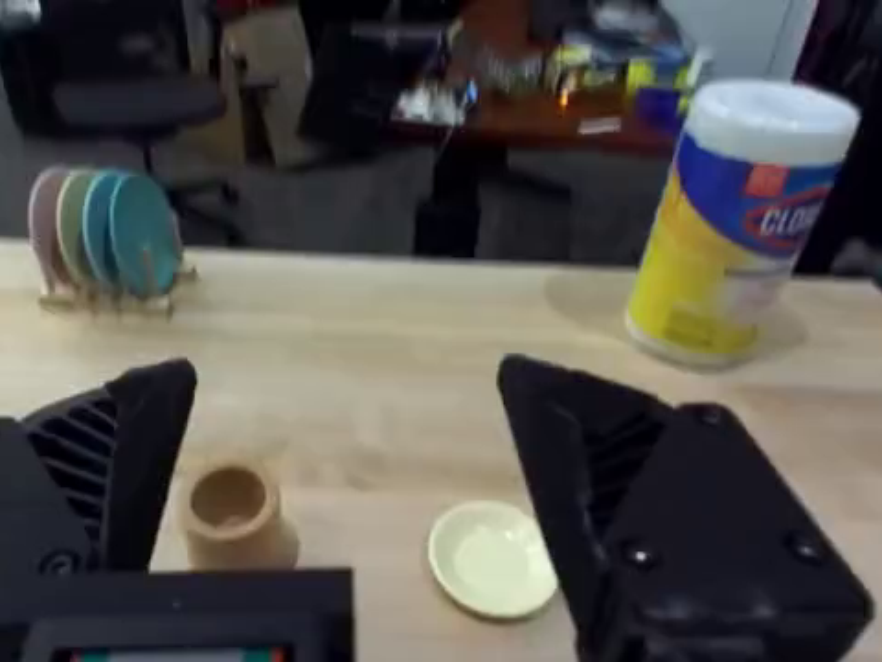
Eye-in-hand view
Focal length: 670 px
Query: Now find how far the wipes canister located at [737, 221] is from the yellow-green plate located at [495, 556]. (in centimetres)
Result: 30.4
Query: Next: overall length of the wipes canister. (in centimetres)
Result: 22.9
